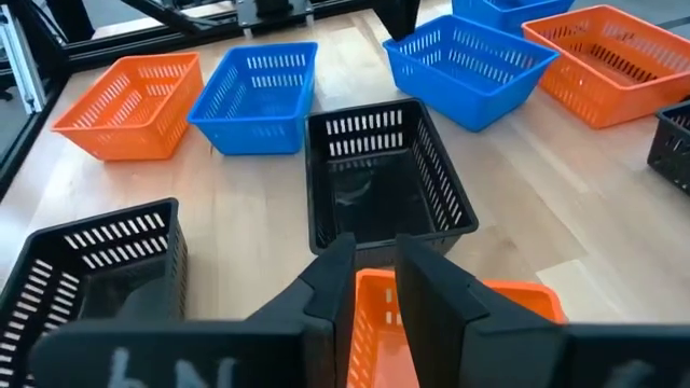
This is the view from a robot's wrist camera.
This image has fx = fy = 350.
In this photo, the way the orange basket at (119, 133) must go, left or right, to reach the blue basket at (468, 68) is right.
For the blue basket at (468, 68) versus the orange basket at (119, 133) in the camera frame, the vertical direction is up.
